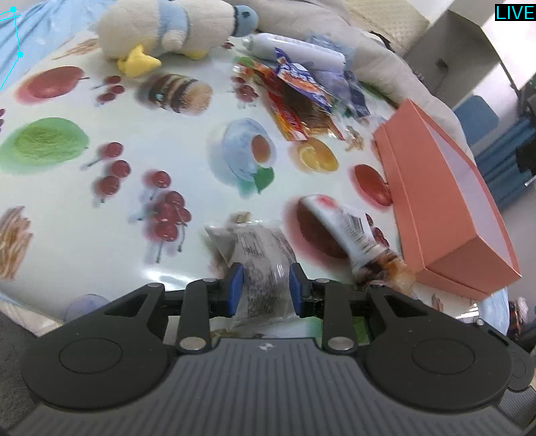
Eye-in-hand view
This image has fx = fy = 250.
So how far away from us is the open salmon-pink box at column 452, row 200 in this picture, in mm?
266 mm
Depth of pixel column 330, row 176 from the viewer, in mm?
337 mm
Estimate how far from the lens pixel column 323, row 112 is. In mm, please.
426 mm
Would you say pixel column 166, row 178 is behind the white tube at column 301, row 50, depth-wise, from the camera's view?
no
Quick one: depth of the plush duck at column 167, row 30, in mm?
240 mm
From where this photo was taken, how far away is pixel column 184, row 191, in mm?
218 mm
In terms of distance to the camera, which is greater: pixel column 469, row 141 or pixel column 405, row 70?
pixel column 469, row 141
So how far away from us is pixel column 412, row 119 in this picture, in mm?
390 mm
